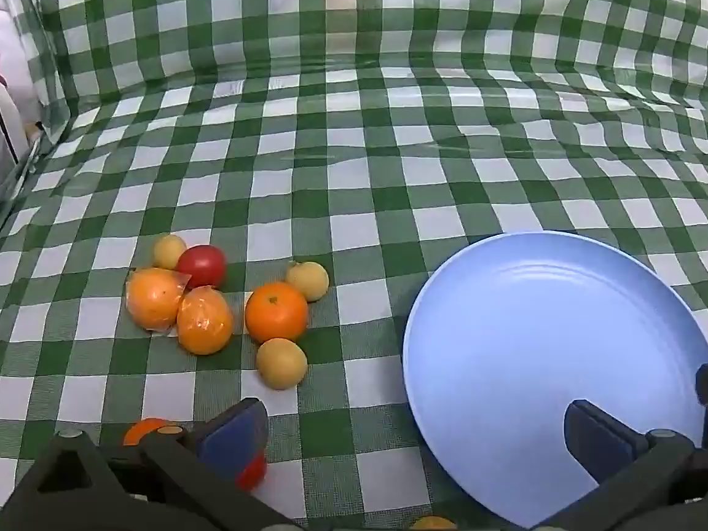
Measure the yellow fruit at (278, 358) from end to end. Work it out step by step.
Physical size ≈ 2.8 cm
Endpoints: (267, 342), (296, 385)
Apparent size = √((296 − 267)² + (385 − 342)²) = 52 px
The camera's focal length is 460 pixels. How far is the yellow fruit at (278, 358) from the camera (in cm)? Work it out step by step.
Depth = focal length × physical size ÷ apparent size = 460 × 2.8 ÷ 52 = 24.8 cm
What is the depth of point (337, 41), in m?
0.44
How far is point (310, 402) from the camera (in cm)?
24.3
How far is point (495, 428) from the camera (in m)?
0.24
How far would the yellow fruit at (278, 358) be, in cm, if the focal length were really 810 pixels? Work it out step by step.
Depth = focal length × physical size ÷ apparent size = 810 × 2.8 ÷ 52 = 43.6 cm
